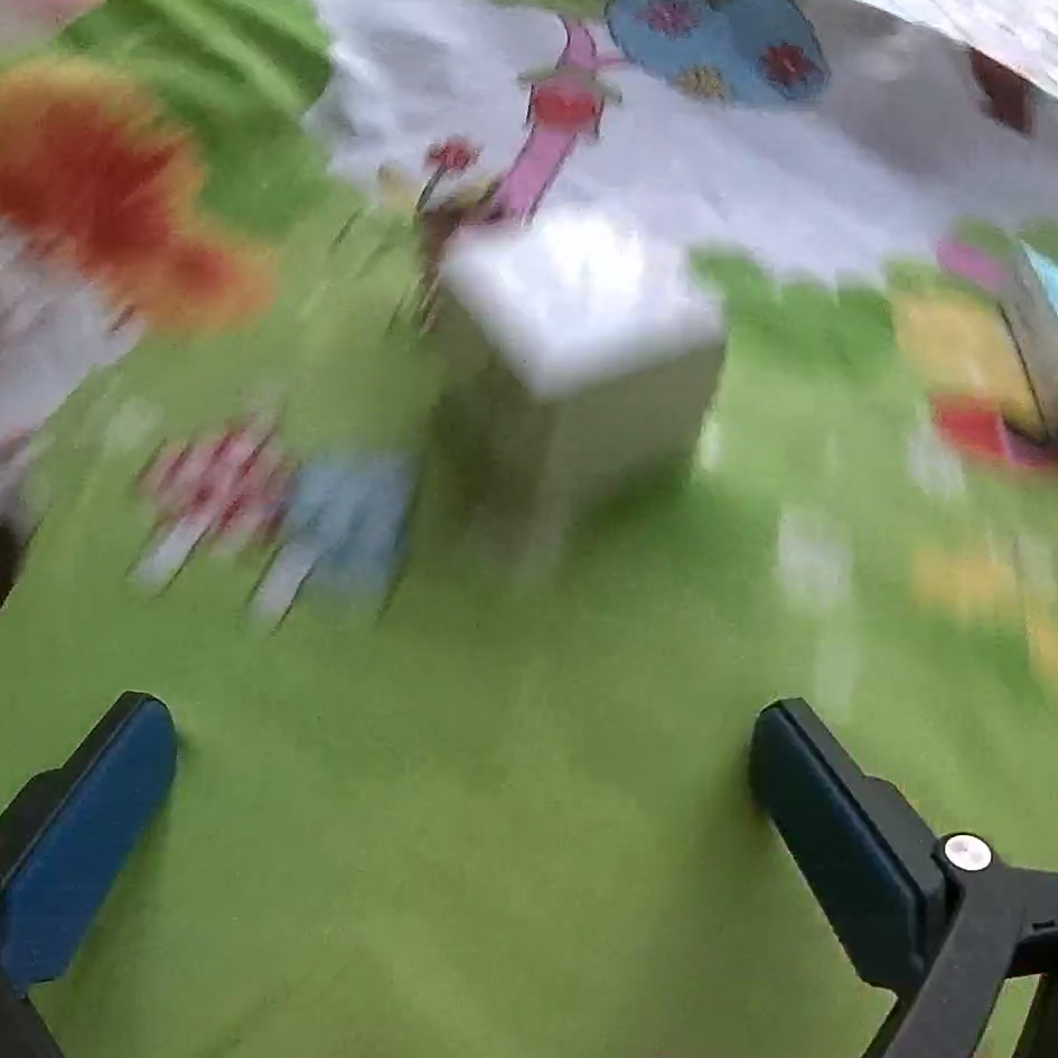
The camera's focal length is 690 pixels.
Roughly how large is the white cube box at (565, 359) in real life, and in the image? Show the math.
Real size ≈ 5.9 cm
Opposite edges: (480, 229), (644, 479)
Size in the image = √((644 - 480)² + (479 - 229)²) = 299 px
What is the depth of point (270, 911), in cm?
9.4
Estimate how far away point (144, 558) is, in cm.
13.1
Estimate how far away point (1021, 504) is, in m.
0.14
